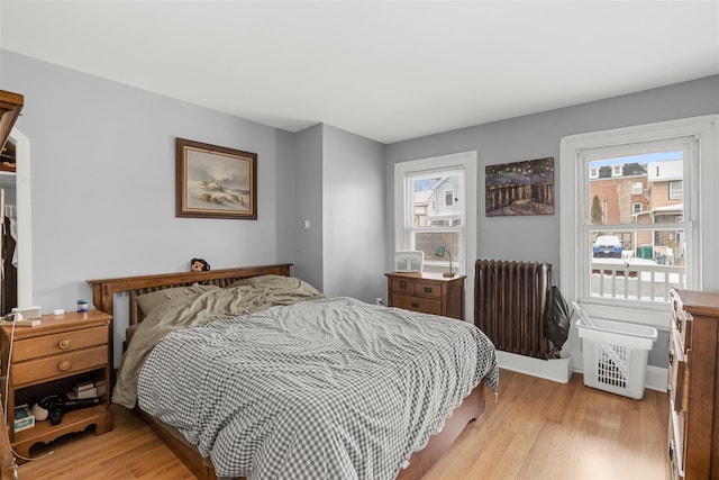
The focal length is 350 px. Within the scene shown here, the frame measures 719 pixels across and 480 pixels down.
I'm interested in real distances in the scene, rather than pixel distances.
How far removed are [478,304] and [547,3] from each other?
2.60 m

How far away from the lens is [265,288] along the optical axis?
3207 mm

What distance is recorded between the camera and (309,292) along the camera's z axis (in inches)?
130

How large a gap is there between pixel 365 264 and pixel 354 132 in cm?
159

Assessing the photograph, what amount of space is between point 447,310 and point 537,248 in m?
1.07

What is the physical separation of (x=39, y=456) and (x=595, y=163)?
4582mm

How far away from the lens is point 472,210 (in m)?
3.87

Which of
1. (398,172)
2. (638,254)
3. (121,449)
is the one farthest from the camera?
(398,172)

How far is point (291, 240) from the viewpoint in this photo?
13.2 ft

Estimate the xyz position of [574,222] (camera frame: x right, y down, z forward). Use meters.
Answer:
(1.99, -0.17, 3.24)

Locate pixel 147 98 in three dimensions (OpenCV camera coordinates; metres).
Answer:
(-1.75, -1.17, 2.90)

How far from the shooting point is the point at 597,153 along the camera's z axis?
3.16 metres

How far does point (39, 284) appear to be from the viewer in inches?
94.4

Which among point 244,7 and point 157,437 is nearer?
point 244,7

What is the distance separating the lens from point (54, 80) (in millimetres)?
2455

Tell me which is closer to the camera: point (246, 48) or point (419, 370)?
point (419, 370)

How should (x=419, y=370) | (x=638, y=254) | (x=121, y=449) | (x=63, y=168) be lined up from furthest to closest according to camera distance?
(x=638, y=254) > (x=63, y=168) > (x=121, y=449) > (x=419, y=370)

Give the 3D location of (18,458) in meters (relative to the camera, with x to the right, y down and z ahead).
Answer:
(-1.89, 1.21, 1.95)

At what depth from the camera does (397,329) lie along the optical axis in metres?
2.27

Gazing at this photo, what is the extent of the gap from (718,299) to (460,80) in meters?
2.08

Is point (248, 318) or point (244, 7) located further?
point (248, 318)

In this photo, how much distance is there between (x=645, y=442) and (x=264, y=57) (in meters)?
3.45

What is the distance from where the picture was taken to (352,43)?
2197mm
